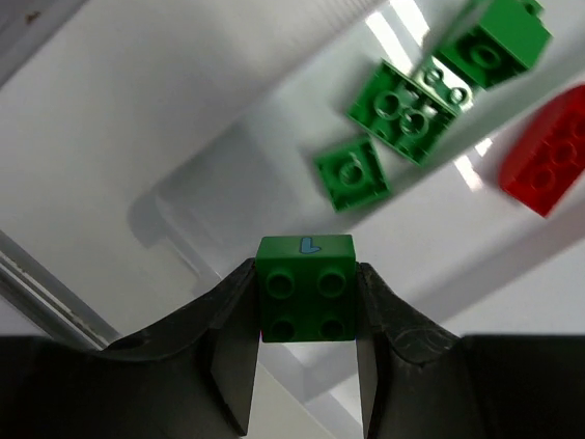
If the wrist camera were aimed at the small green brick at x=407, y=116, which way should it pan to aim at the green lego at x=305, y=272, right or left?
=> Left.
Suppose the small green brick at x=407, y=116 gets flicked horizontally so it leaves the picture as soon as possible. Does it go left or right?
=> Right.
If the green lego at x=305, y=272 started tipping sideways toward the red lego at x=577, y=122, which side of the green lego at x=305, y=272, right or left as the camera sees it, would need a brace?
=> Right.
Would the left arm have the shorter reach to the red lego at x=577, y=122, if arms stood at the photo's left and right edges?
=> No.
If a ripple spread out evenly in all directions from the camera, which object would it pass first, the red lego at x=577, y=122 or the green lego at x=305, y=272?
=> The green lego.
